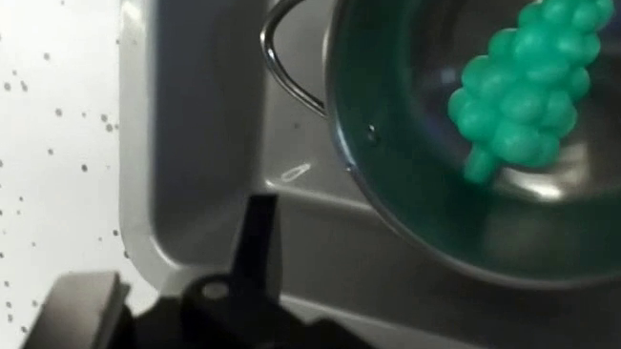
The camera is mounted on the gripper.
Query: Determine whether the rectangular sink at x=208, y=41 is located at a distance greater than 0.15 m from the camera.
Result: yes
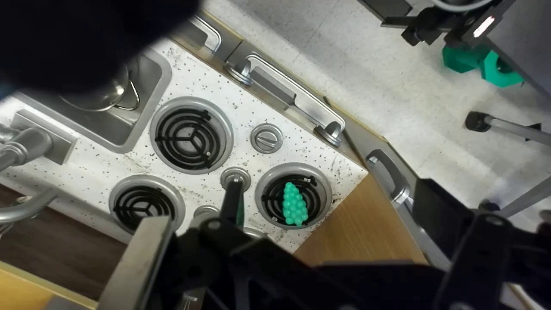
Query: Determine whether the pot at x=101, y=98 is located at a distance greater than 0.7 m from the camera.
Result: no
